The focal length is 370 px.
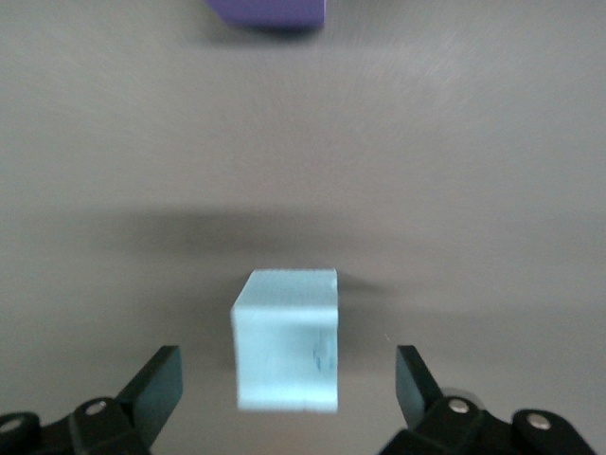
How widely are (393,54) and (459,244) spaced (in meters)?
0.119

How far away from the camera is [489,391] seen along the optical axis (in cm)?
24.7

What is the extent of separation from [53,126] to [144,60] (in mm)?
72

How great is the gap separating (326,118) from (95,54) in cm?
14.2

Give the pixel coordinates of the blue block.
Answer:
[287, 340]

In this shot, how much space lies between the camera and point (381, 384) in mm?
251

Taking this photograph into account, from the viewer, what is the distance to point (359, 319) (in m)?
0.241

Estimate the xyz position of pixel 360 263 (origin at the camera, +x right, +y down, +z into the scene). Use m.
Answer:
(0.035, 0.022, 0.233)

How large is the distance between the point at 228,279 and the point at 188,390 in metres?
0.092

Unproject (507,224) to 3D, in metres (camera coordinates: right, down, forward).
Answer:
(0.123, -0.003, 0.222)

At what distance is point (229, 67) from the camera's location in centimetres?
21.1

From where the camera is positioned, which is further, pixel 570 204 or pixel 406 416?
pixel 570 204

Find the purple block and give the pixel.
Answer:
[271,10]

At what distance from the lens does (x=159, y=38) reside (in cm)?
21.0

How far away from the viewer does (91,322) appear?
254mm

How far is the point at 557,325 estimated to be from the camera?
23.4 cm

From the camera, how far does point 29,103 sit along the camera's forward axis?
223 mm

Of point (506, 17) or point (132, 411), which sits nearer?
point (132, 411)
